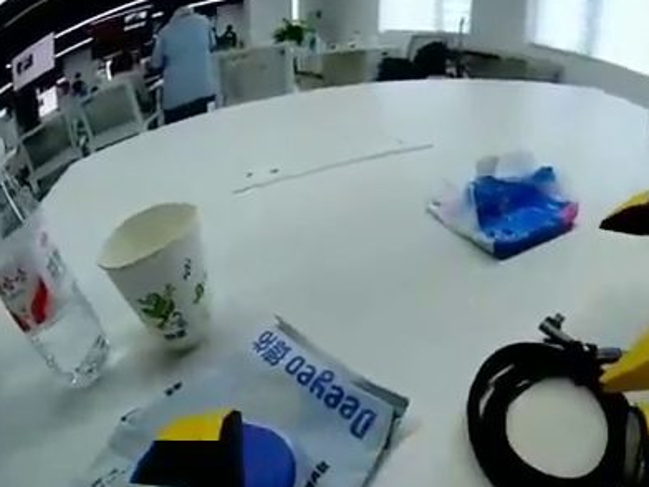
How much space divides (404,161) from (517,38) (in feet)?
8.753

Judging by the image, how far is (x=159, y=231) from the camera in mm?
229

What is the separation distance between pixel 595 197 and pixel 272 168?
1.413ft

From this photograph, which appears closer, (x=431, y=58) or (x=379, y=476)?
(x=379, y=476)

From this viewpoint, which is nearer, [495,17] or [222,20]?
[495,17]

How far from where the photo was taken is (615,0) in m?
1.293

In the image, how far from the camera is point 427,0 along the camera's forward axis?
3.013 meters

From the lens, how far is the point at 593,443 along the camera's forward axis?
124mm

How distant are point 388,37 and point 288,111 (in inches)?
153.37

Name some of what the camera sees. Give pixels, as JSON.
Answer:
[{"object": "coiled black cable", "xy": [555, 429]}]

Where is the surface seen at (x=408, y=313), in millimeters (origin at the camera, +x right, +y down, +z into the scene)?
(56, 48, 230)

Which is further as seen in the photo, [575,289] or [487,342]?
[575,289]

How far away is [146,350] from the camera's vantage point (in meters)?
0.232

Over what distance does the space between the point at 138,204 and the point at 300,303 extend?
1.106ft

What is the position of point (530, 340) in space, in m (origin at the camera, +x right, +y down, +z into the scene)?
(0.132, 0.064, 0.193)

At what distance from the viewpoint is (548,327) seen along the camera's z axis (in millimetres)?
180

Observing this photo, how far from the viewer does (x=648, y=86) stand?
4.293 ft

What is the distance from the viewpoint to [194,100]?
2.239 m
